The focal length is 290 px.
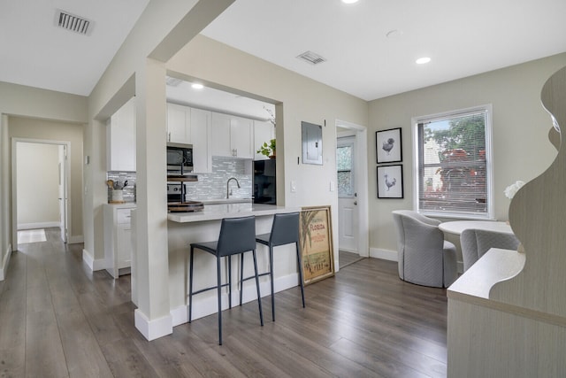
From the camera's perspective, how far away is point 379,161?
180 inches

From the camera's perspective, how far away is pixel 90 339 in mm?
2254

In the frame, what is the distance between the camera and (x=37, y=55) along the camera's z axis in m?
3.02

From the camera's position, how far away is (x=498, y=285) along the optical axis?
0.82 m

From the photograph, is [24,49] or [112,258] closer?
[24,49]

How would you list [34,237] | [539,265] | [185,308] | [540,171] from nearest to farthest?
[539,265] → [185,308] → [540,171] → [34,237]

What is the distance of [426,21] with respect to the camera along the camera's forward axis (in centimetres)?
246

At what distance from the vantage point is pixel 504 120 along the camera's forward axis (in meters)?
3.45

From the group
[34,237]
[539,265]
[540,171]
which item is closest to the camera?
[539,265]

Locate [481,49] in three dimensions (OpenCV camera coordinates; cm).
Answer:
(204, -144, 297)

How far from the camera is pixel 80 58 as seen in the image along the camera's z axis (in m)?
3.11

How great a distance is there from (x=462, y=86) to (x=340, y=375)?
12.3ft

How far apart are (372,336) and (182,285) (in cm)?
163

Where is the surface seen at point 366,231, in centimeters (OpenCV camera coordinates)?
(137, 70, 474)

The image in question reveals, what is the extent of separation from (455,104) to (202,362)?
410 centimetres

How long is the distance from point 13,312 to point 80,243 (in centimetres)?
370

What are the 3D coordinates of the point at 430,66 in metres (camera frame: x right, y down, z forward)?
(1.73, -1.43, 3.39)

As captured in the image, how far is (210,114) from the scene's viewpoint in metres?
4.89

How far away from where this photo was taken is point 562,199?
730 millimetres

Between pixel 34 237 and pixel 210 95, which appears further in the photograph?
pixel 34 237

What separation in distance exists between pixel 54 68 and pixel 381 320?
173 inches

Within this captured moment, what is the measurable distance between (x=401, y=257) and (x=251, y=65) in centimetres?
285

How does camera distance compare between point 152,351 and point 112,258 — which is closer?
point 152,351
